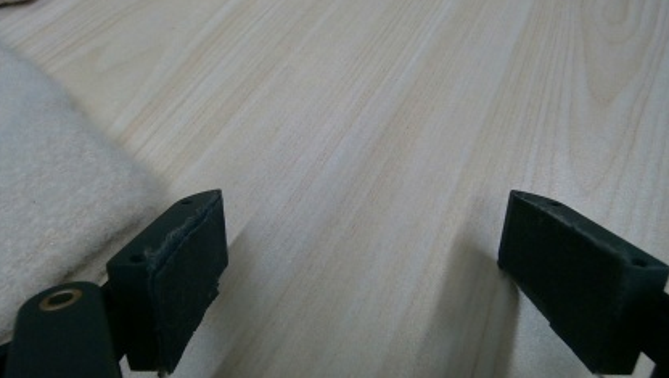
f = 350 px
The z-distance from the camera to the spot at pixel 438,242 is 10.8 cm.
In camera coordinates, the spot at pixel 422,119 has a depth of 12.9 cm.
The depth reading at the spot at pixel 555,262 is 7.5 cm.
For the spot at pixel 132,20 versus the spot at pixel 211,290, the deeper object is the spot at pixel 132,20.
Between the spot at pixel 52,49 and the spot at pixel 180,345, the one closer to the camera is the spot at pixel 180,345.
